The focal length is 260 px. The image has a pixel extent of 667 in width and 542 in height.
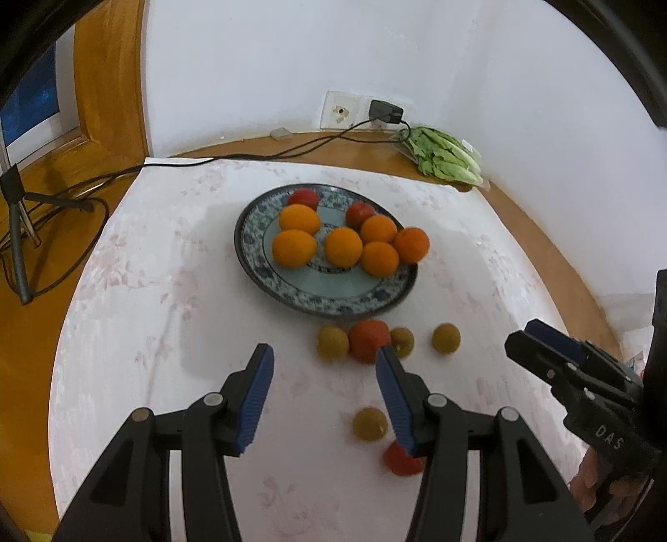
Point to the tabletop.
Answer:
[542, 234]

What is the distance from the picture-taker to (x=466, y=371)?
0.645 ft

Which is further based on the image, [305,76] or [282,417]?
[305,76]

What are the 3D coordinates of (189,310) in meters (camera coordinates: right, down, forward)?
(-0.103, 0.020, 0.180)

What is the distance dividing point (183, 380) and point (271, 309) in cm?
8.7

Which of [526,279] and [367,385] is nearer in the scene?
[367,385]

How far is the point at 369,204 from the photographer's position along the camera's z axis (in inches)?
10.05

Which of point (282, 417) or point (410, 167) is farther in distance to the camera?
point (410, 167)

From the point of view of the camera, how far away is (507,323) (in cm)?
24.1

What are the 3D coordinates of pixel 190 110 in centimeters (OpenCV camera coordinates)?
(-20.3, -26.9, 28.7)

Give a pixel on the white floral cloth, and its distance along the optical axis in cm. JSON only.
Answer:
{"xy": [146, 292], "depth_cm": 17.9}

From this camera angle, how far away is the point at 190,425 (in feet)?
0.199

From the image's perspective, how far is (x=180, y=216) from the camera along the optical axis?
9.33 inches

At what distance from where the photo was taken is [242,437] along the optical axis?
0.220 feet

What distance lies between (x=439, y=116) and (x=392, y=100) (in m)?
0.224

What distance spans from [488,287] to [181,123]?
49.6cm

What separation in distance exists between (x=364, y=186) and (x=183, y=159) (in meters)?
0.274

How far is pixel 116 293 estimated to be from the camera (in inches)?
6.66

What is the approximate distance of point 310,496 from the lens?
120 mm
